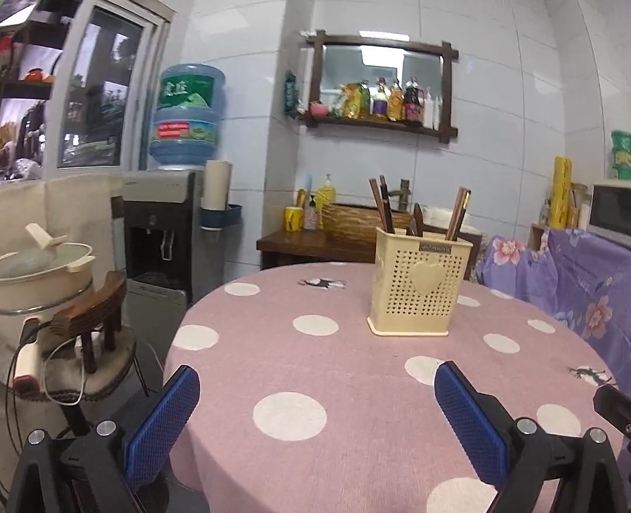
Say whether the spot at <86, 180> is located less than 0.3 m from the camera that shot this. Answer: No
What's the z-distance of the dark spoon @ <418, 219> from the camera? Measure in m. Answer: About 0.444 m
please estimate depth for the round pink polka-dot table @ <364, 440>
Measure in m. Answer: About 0.224 m
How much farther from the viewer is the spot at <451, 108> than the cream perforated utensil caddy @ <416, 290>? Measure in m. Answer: About 0.796 m
